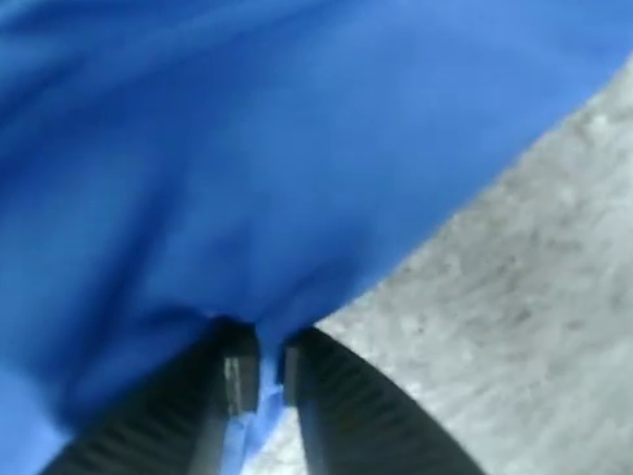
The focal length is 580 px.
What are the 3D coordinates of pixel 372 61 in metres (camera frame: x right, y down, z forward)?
(0.009, -0.029, 0.097)

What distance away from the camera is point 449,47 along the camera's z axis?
9.7cm

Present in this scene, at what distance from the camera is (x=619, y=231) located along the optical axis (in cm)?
12.6

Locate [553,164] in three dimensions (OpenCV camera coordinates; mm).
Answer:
(45, -14, 115)

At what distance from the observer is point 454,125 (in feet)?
0.335

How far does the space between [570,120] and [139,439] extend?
93 millimetres

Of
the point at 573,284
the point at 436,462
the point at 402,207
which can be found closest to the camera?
the point at 436,462

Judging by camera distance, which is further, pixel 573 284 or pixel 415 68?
pixel 573 284

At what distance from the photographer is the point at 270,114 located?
0.099 meters

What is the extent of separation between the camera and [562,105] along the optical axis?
104 mm

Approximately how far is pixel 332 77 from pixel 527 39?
0.032m

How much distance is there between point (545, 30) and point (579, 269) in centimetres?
5.4

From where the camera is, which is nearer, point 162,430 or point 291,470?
point 162,430

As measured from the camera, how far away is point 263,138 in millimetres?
101

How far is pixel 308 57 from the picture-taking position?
96mm

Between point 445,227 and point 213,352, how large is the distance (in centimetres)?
5.1

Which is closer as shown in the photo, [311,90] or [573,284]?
[311,90]

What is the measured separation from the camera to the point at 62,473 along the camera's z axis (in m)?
0.084

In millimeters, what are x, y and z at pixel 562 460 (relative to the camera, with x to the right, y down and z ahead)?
(65, 59, 159)

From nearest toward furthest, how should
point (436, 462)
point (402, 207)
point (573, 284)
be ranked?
point (436, 462)
point (402, 207)
point (573, 284)

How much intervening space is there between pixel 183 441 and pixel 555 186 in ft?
0.275

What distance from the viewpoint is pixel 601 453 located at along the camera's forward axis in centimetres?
16.0
